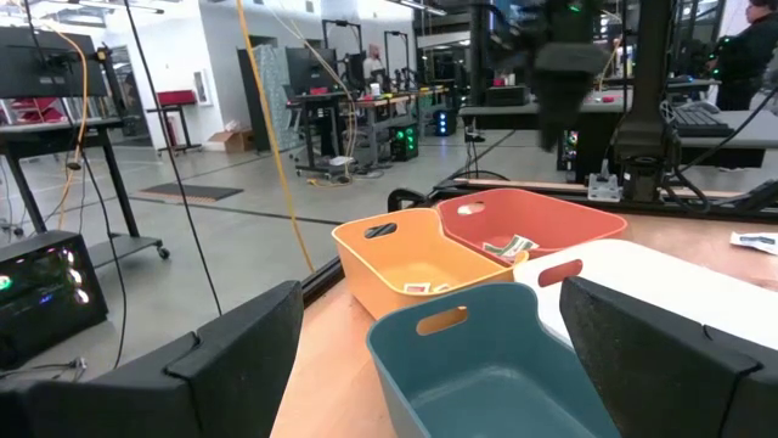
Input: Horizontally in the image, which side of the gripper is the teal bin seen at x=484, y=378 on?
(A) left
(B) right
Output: B
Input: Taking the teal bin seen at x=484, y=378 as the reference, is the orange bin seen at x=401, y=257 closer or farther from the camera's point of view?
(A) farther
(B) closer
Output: A
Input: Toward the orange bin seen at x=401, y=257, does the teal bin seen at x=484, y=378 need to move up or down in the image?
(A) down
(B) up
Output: B
